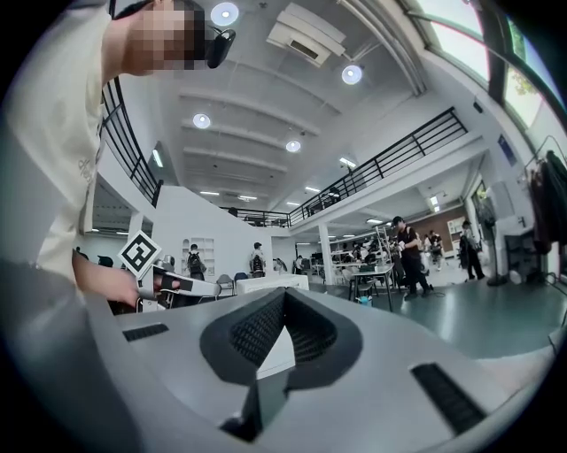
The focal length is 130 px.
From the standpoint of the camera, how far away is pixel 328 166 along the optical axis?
6.036m

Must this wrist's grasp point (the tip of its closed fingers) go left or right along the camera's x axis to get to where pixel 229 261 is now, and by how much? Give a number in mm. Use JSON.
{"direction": "left", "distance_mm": 1706}

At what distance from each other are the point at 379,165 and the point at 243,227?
4.665 metres

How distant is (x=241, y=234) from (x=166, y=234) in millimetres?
2299

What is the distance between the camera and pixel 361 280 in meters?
2.394

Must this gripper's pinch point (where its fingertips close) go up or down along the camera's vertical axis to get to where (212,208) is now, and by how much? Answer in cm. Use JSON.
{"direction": "up", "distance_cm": 56.8}

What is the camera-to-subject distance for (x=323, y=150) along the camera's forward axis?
5.002 m

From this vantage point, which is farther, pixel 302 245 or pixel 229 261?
pixel 302 245

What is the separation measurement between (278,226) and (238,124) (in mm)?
5043

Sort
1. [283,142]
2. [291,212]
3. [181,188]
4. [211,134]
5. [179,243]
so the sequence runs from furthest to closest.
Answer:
[291,212]
[283,142]
[211,134]
[181,188]
[179,243]

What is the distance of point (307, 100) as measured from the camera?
358.5cm

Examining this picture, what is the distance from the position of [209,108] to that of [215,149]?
2.052 m

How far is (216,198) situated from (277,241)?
527.1 cm

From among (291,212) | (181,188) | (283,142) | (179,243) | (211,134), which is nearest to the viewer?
(179,243)

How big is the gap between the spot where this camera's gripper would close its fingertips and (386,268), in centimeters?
265.2

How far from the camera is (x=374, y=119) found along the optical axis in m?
3.014

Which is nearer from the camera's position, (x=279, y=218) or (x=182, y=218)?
(x=182, y=218)

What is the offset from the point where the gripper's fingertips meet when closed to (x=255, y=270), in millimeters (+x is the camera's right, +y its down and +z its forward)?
(-871, 1332, 3731)

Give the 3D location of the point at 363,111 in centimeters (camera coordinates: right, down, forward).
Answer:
(253.7, -365.6, 318.2)

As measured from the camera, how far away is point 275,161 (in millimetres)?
6561

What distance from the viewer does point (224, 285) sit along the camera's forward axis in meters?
3.533

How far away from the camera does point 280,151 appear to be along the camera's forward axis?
5.959m

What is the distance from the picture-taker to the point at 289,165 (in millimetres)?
6916

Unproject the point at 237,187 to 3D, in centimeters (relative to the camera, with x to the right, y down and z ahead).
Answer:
(-299.5, -235.3, 810.3)

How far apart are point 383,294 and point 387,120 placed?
4.658 meters

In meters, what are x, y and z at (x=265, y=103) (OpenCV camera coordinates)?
(-0.674, -4.125, 3.661)
